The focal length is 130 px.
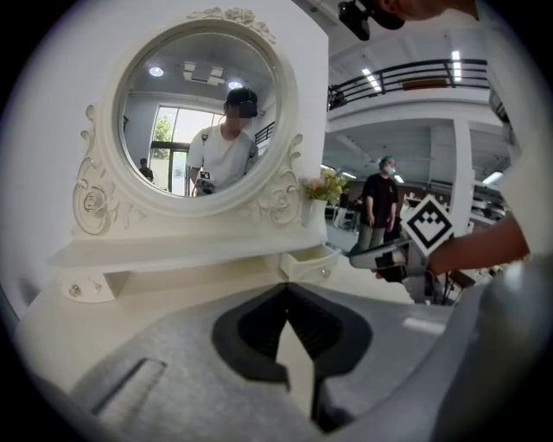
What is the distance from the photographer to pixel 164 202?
0.238 meters

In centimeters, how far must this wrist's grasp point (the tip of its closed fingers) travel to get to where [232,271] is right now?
26.7

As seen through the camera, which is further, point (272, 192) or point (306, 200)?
point (306, 200)

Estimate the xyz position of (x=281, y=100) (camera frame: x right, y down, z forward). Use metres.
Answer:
(0.001, -0.374, 0.327)

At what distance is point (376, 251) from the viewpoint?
0.639ft

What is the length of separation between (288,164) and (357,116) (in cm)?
254.4

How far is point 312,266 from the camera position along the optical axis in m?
0.279

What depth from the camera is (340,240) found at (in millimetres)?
3381

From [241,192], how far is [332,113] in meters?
2.997

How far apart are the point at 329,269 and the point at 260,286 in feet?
0.580

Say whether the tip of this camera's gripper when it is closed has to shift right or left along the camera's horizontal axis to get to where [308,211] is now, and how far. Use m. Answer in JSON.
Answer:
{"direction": "right", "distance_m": 0.102}

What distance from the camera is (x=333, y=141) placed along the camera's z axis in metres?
2.804

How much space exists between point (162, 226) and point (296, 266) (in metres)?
0.332

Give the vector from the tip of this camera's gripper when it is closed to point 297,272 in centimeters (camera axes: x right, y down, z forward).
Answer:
(2.9, 6.4, 16.5)

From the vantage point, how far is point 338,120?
211.3 centimetres

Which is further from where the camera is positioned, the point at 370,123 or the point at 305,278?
the point at 370,123

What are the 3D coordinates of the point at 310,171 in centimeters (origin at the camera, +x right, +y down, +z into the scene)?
(11.6, -18.8, 48.6)

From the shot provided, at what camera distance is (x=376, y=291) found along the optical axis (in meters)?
0.276

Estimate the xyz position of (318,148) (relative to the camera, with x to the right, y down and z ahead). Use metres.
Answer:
(0.157, -0.299, 0.497)

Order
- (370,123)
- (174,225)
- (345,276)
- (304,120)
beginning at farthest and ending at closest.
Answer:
1. (370,123)
2. (304,120)
3. (345,276)
4. (174,225)

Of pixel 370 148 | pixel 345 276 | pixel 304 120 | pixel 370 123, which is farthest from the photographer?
pixel 370 148

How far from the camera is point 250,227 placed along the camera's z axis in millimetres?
378

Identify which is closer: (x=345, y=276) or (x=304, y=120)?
(x=345, y=276)

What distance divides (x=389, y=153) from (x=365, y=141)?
95.9 centimetres

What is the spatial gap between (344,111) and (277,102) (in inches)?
101.80

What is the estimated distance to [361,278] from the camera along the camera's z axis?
334mm

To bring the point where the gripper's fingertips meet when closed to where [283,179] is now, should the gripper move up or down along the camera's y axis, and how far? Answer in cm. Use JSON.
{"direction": "up", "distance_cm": 18.0}
